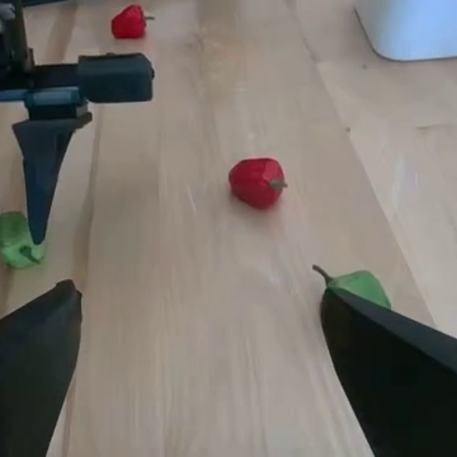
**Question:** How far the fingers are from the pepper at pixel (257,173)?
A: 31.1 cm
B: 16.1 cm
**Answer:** B

